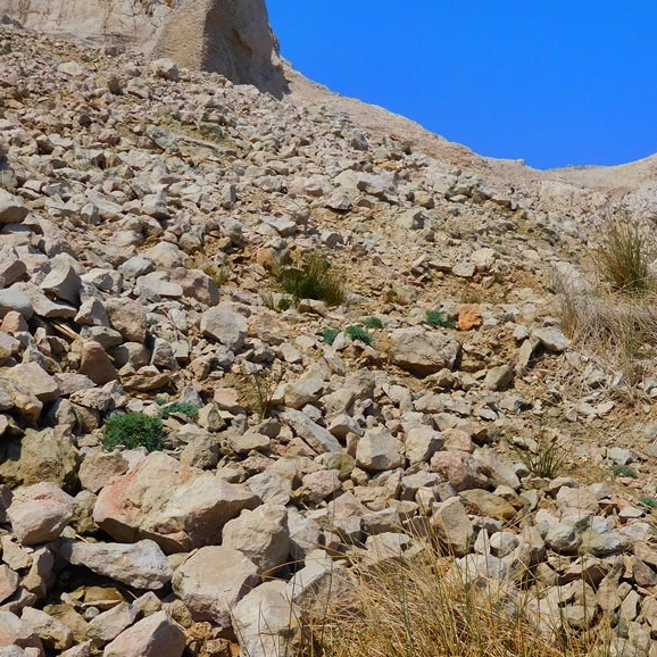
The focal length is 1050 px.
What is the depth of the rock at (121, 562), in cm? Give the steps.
Endpoints: (59, 556), (166, 556)
Physical span ≈ 32.6 cm
Span in the image = 166 - 59 = 107 px
Distance = focal length · physical span / span in the image = 1050 · 32.6 / 107 = 319.9 cm
